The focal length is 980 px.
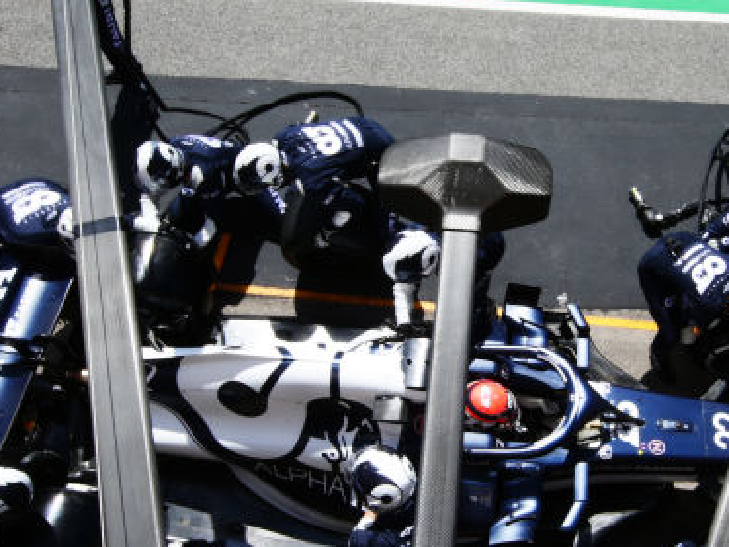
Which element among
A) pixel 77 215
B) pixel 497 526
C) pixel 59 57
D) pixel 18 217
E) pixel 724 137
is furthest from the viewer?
pixel 724 137

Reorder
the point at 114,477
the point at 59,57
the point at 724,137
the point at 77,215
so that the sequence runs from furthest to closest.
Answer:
the point at 724,137 → the point at 59,57 → the point at 77,215 → the point at 114,477

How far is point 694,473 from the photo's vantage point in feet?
19.2

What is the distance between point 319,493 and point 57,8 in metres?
3.15

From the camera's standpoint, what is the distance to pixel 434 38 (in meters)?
10.5

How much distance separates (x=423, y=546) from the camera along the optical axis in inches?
93.6

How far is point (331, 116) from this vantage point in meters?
9.57

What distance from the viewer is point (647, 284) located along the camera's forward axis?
717 centimetres

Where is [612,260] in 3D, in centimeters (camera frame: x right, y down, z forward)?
(216, -10, 832)

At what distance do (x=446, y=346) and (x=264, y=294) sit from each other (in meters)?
5.47

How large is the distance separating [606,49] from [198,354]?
20.4 ft

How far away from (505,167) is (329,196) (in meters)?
4.05

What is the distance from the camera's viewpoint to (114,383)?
2.81m

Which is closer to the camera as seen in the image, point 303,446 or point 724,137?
point 303,446

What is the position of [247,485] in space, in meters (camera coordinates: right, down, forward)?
(-0.73, 1.36, 6.21)

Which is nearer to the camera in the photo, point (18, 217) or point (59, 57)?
point (59, 57)

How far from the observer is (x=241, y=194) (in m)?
7.68

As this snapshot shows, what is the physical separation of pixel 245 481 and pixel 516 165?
352 centimetres

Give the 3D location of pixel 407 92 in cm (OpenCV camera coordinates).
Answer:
(46, -175, 990)

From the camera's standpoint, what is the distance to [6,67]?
10.1m

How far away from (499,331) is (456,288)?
12.1 feet

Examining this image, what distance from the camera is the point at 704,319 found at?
6690 mm

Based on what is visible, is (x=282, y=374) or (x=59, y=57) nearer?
(x=59, y=57)
